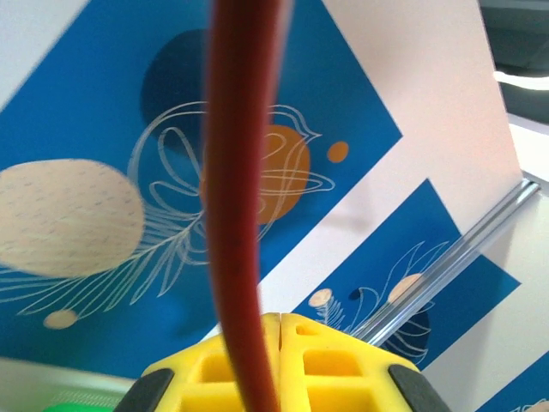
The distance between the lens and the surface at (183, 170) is 16 in.
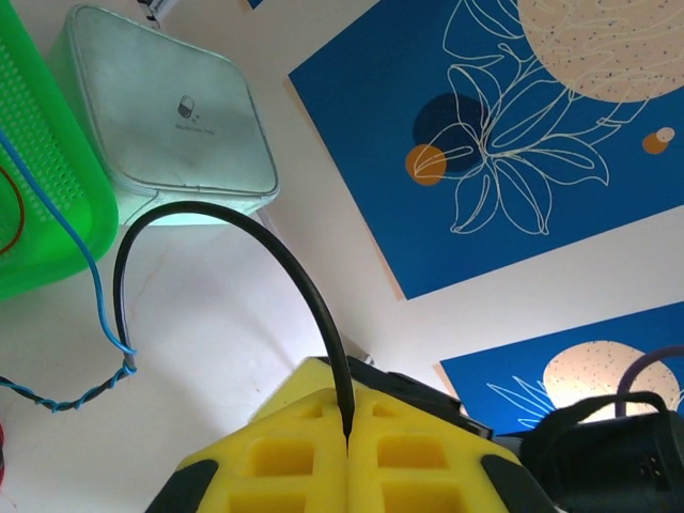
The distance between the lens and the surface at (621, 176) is 21 in.
